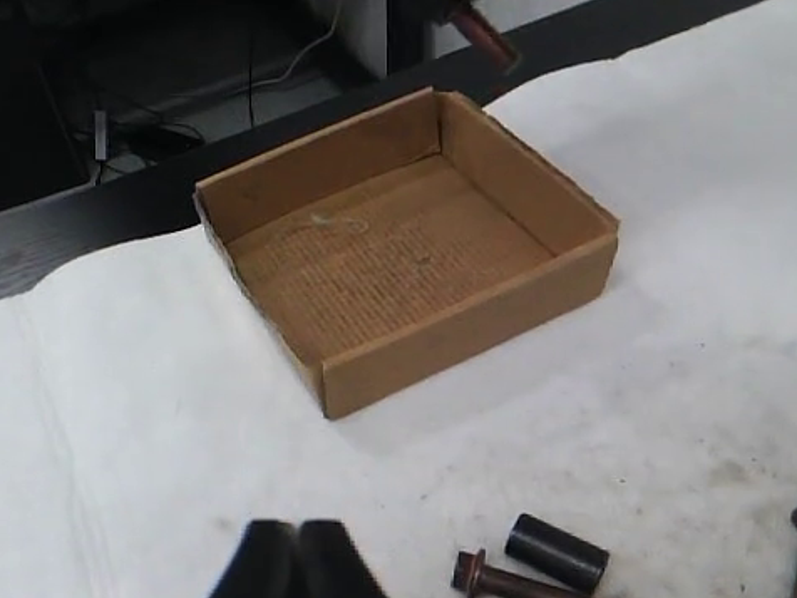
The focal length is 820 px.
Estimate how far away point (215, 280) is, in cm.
44.9
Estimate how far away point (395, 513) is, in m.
0.34
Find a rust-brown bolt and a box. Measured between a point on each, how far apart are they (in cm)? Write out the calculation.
Rust-brown bolt: pixel (473, 577), depth ≈ 30.4 cm
Box: pixel (402, 238), depth ≈ 44.9 cm
Gap across the image ≈ 14.3 cm
Depth gap = 44.9 − 30.4 = 14.5 cm
Distance = √(gap across the image² + depth gap²) = √(14.3² + 14.5²) = 20.4 cm
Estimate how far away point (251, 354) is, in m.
0.41
